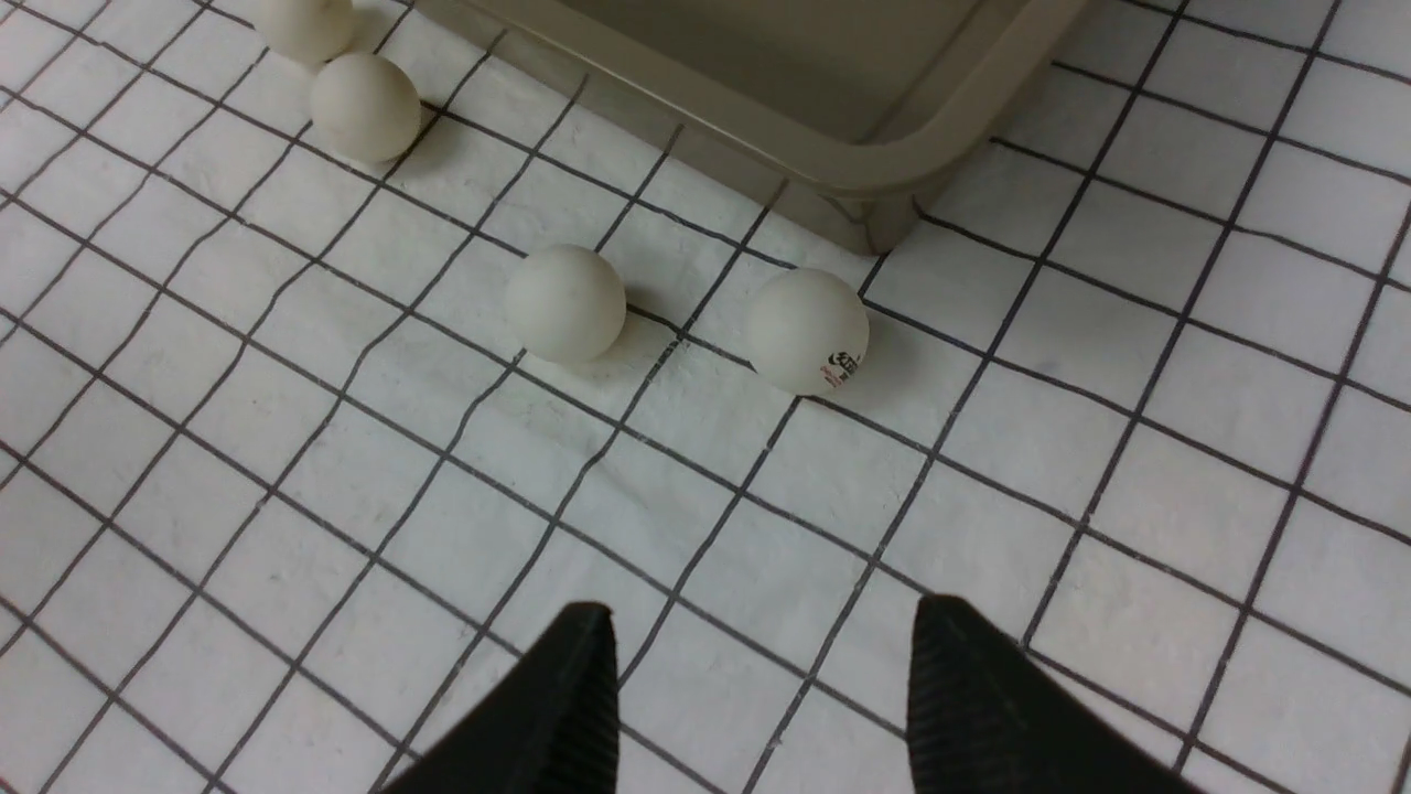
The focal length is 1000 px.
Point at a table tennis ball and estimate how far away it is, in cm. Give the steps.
Pixel: (365, 106)
Edges: (310, 108), (420, 108)
Apparent span = 420 - 310 = 110 px
Physical span: about 4.0 cm
Depth = focal length * physical span / apparent span = 1000 * 4.0 / 110 = 36.4 cm
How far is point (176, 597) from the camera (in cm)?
33.9
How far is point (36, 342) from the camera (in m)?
0.393
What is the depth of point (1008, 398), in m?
0.323
